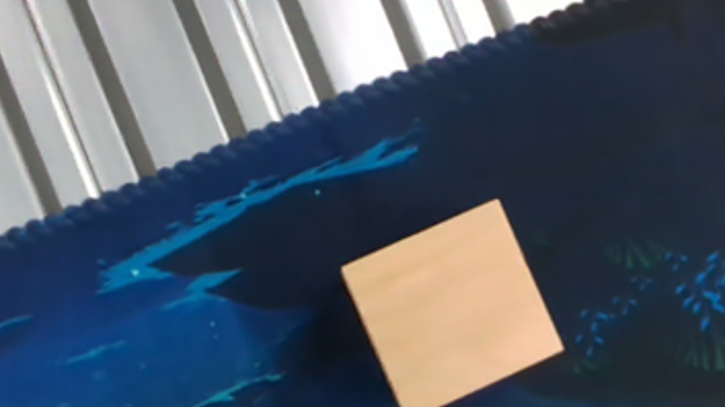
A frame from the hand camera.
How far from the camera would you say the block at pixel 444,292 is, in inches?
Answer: Roughly 12.8 inches
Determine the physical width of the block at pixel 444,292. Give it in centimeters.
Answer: Roughly 6.1 centimeters
